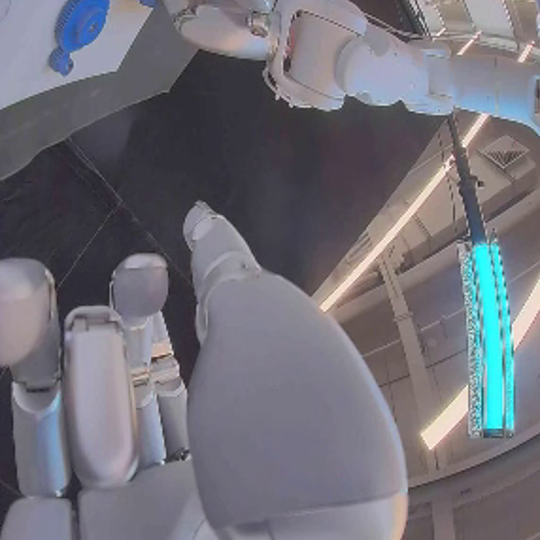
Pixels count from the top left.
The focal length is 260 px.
Tell me the distance from the viewpoint to the surface at 101,82.
(a) 15.7 cm (b) 29.5 cm
b

Is the surface at 367,346 further away from the camera than the surface at 327,182?
(a) Yes (b) No
a

What's the z-distance of the surface at 121,102 from the camera?
(a) 11.8 cm (b) 22.4 cm (c) 42.8 cm
c

Could you check which is nearer to the camera, the surface at 46,195 or the surface at 48,87?
(a) the surface at 48,87 (b) the surface at 46,195
a

What's the camera's distance to the surface at 325,159?
(a) 74.2 cm (b) 121.2 cm
b

What's the 3D distance the surface at 325,159 to the surface at 46,195?
(a) 24.7 cm (b) 53.5 cm (c) 252.2 cm (d) 116.2 cm
d

